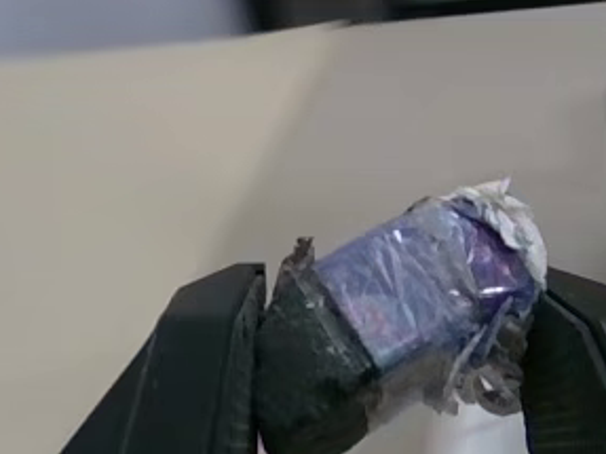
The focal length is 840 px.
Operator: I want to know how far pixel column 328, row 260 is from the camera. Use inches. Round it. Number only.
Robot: 4
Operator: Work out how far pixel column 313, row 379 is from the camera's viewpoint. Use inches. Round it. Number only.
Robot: 3
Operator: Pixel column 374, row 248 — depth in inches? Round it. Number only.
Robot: 4
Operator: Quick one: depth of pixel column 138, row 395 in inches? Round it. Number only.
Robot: 3
